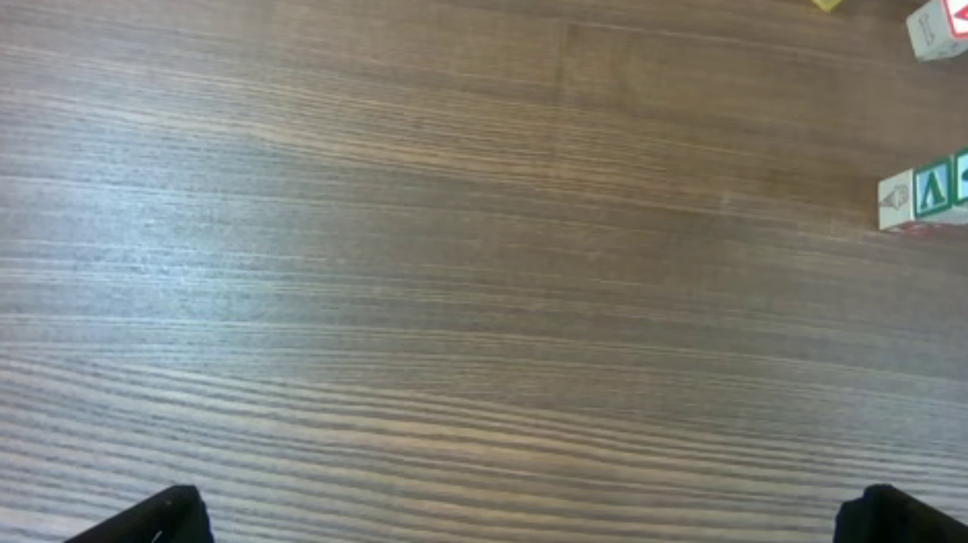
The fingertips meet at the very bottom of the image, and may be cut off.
Question: how far left-right is the tower near (x=964, y=183) relative to the hand
Give it in mm.
Answer: 216 mm right, more or less.

Question: How far does the arm still need to advance before the fingertips are even with the tower near (x=964, y=183), in mm?
Answer: About 252 mm along the axis.

